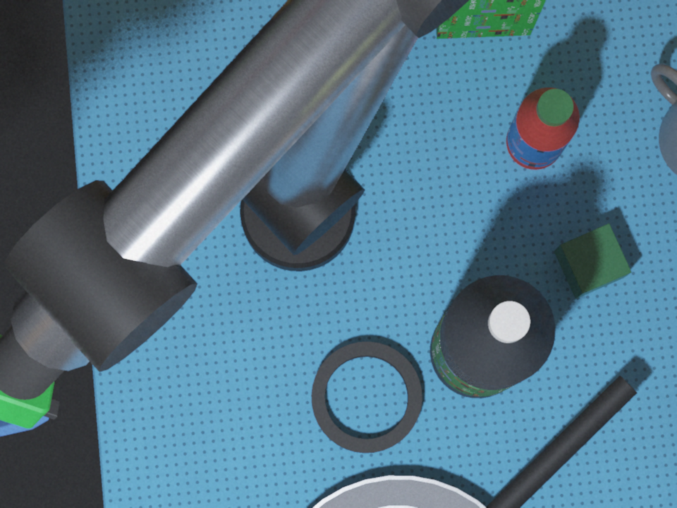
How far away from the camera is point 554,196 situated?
1.679 metres

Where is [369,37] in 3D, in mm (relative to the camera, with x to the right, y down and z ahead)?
(18, -127, 1056)

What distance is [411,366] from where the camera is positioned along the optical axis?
5.365 feet

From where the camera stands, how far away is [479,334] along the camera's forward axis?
1388 mm

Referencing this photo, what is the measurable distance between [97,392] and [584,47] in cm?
55.9

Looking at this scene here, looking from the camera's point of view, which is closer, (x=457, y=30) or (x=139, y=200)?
(x=139, y=200)

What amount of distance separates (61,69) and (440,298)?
2.864 ft

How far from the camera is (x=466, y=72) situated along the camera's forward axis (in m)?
1.694

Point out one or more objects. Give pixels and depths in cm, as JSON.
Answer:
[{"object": "cube", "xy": [592, 261], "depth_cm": 162.3}]

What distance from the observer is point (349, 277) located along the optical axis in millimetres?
1669

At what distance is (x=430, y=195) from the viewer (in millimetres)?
1679

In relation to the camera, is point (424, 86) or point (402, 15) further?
point (424, 86)

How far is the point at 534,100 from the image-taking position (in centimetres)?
155.8

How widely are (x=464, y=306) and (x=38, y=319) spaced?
413mm

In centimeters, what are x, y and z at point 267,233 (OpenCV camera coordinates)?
(-6.5, -1.9, 163.9)

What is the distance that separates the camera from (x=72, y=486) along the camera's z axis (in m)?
2.288

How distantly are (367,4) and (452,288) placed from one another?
653 millimetres
